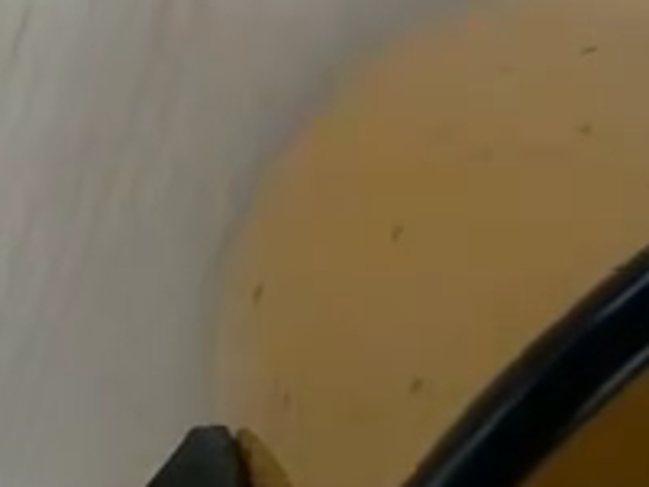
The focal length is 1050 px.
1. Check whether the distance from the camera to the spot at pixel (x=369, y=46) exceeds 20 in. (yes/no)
no
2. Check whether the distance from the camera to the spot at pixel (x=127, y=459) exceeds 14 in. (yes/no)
no
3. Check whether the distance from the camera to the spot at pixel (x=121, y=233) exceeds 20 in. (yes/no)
no
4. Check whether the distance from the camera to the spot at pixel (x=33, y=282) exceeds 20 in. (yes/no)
no
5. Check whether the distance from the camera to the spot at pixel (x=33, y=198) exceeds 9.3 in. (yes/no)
no
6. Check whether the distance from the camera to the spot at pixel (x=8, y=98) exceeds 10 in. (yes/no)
no
